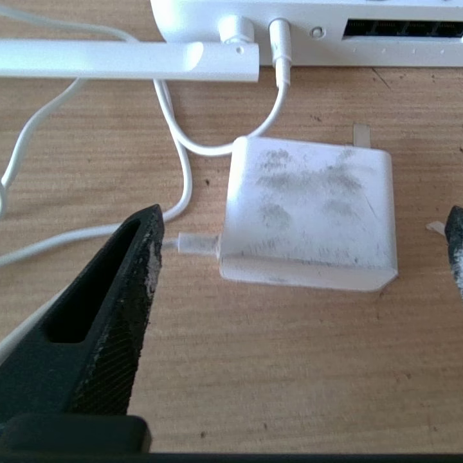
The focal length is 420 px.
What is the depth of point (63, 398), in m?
0.063
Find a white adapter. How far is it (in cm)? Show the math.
Location: (308, 235)
Edges: (226, 207), (394, 222)
Apparent size = sqrt((394 - 226)**2 + (222 - 207)**2) = 169 px
True size ~ 5.4 cm
Distance from the camera = focal length * true size / apparent size = 420 * 5.4 / 169 = 13.4 cm
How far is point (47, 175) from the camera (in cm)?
16.5
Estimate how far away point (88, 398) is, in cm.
6.8
